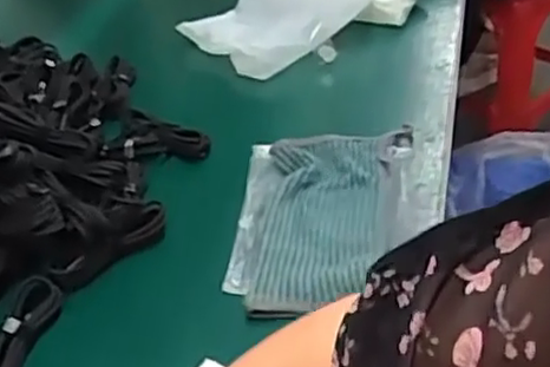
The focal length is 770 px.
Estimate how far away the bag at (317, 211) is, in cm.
65.1
